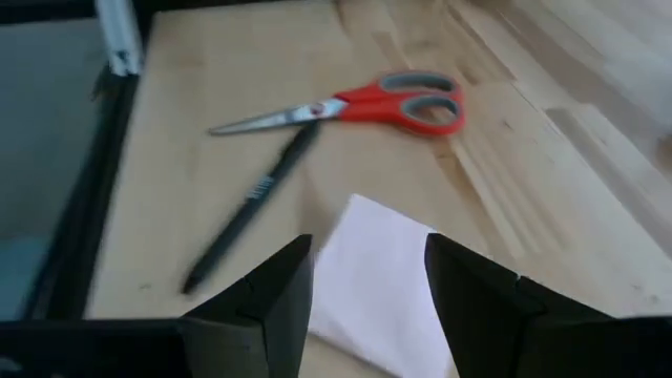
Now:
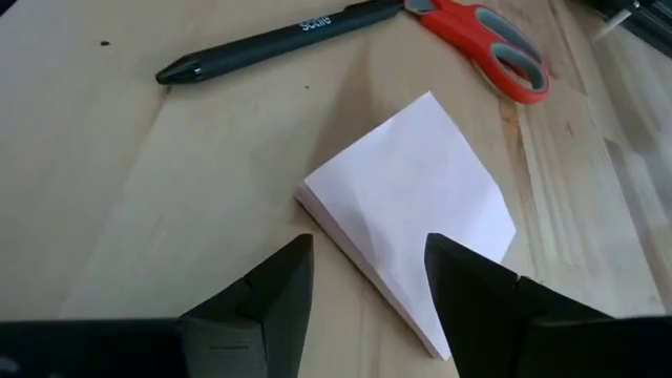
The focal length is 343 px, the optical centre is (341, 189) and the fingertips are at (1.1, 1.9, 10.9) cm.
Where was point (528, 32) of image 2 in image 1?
[438, 58]
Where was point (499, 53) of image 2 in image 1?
[410, 107]
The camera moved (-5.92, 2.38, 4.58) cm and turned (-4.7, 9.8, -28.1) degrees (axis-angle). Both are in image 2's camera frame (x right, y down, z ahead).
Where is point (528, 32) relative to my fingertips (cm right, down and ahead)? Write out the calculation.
Same point in image 1: (438, 58)
Lens distortion: small
Without the rotation = (438, 58) rotated by (4.7, -9.8, 28.1) degrees = (436, 80)
Shift in x = 436 - 528 = -92 px
Pixels from centre = 436 - 341 = 95 px
Depth = (focal length × move right - pixels from centre × move ahead) / shift = (343 × (-5.92) - 95 × 4.58) / (-92) = (-2030.56 - 435.1) / (-92) = -2465.66 / (-92) = 26.8 cm
Right of the camera ≈ 14.8 cm
Down from the camera ≈ -12.5 cm
From the fingertips = (right, down, depth) - fingertips = (14.8, -12.5, 26.8) - (1.1, 1.9, 10.9) = (13.7, -14.4, 15.9) cm
Is that point where the fingertips would close? no
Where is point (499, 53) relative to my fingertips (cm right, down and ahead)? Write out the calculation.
Same point in image 1: (410, 107)
Lens distortion: small
Without the rotation = (410, 107) rotated by (4.7, -9.8, 28.1) degrees = (390, 109)
Shift in x = 390 - 499 = -109 px
Pixels from centre = 390 - 341 = 49 px
Depth = (focal length × move right - pixels from centre × move ahead) / shift = (343 × (-5.92) - 49 × 4.58) / (-109) = (-2030.56 - 224.42) / (-109) = -2254.98 / (-109) = 20.7 cm
Right of the camera ≈ 9.6 cm
Down from the camera ≈ -8.3 cm
From the fingertips = (right, down, depth) - fingertips = (9.6, -8.3, 20.7) - (1.1, 1.9, 10.9) = (8.5, -10.2, 9.8) cm
Is that point where the fingertips would close? no
